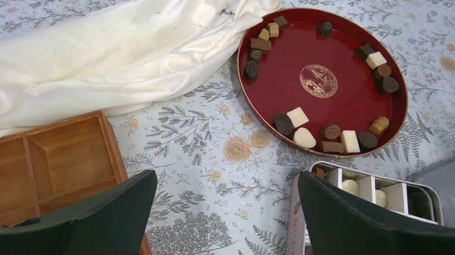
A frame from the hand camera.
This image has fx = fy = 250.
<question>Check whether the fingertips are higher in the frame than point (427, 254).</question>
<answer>yes</answer>
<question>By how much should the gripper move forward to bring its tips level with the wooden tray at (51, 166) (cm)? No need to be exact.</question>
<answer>10 centimeters</answer>
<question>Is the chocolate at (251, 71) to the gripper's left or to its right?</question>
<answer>right</answer>
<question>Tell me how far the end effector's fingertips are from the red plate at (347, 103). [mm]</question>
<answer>356 millimeters</answer>
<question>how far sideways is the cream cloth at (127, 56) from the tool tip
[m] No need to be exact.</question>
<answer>left 0.15 meters</answer>
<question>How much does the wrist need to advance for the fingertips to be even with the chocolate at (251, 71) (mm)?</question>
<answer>269 millimeters</answer>
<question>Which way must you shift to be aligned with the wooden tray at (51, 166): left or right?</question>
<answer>left</answer>
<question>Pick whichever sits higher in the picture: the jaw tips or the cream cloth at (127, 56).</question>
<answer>the cream cloth at (127, 56)</answer>
